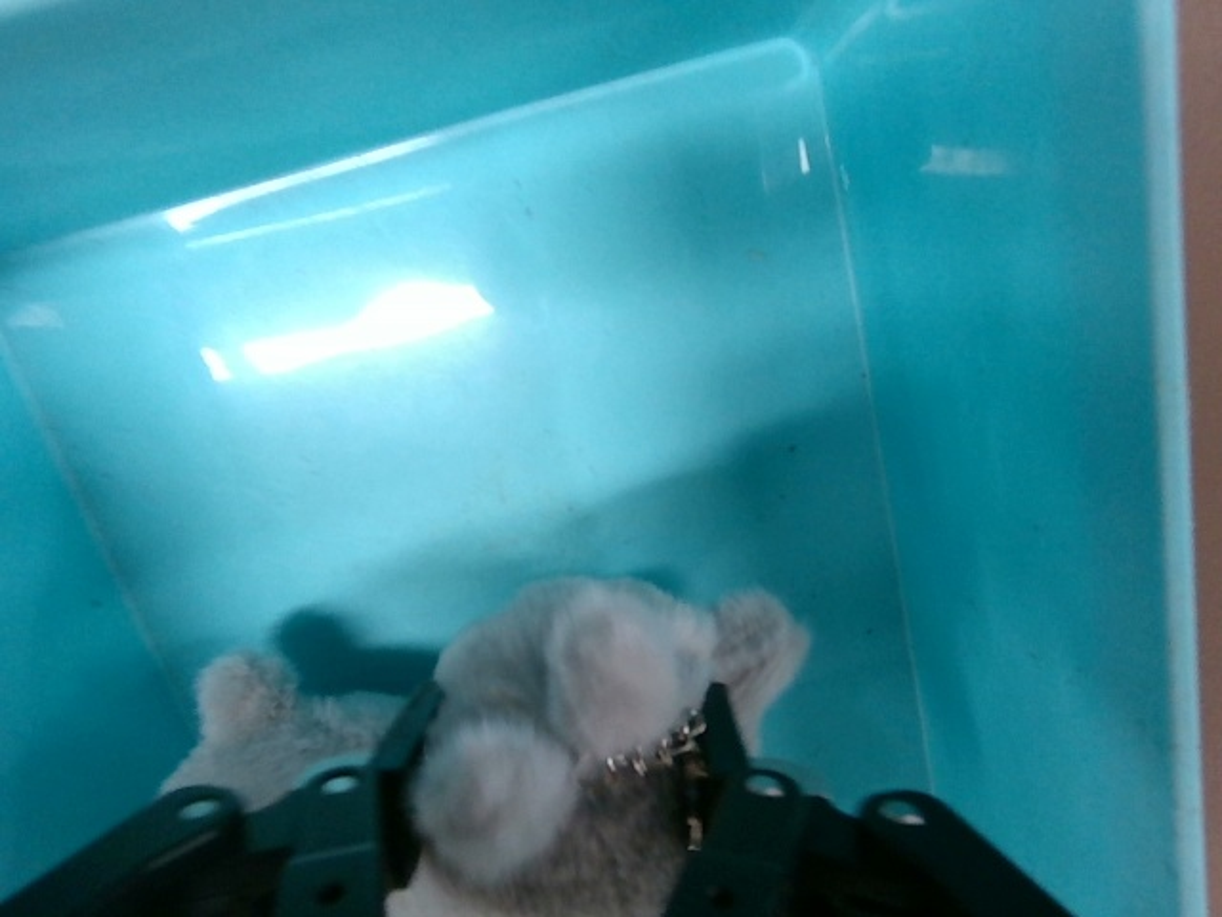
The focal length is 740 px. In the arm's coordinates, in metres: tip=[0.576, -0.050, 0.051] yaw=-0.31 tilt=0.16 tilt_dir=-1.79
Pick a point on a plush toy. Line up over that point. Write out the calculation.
Plush toy: pixel (541, 797)
Where the gripper would land: (570, 746)
Error right in the image ≈ -0.002 m
Error up in the image ≈ 0.013 m (measured parallel to the ground, though from here the point appears below the landing spot)
Image right, in the arm's axes = (cos(yaw), sin(yaw)) = (cos(-0.31), sin(-0.31)) = (0.952, -0.305)
Image up, in the arm's axes = (-sin(yaw), cos(yaw)) = (0.305, 0.952)
Move = error right × image right + error up × image up = -0.002 × (0.952, -0.305) + 0.013 × (0.305, 0.952) = (0.002, 0.013) m
Target = tip + move = (0.576, -0.050) + (0.002, 0.013) = (0.578, -0.037) m
Length of the move = √(0.002² + 0.013²) = 0.013 m
Already lined up (within 0.02 m)? 0.013 < 0.02, so yes
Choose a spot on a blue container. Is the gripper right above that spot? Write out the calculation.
Blue container: pixel (409, 310)
Where the gripper would land: (570, 746)
Error right in the image ≈ -0.040 m
Error up in the image ≈ 0.093 m
Image right, in the arm's axes = (cos(yaw), sin(yaw)) = (cos(-0.31), sin(-0.31)) = (0.952, -0.305)
Image up, in the arm's axes = (-sin(yaw), cos(yaw)) = (0.305, 0.952)
Move = error right × image right + error up × image up = -0.040 × (0.952, -0.305) + 0.093 × (0.305, 0.952) = (-0.010, 0.101) m
Target = tip + move = (0.576, -0.050) + (-0.010, 0.101) = (0.566, 0.051) m
Length of the move = √((-0.010)² + 0.101²) = 0.101 m
Lined up (within 0.02 m)? 0.101 ≥ 0.02, so no
